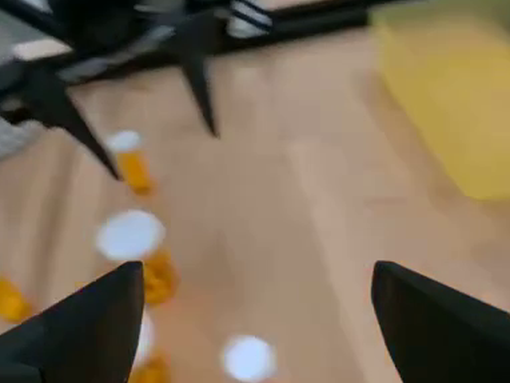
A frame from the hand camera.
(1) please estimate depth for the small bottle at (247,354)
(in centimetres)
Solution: 23.8
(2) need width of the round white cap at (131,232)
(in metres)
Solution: 0.044
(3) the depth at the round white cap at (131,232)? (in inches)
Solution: 12.2
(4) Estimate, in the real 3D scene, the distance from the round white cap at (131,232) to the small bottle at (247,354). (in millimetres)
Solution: 122
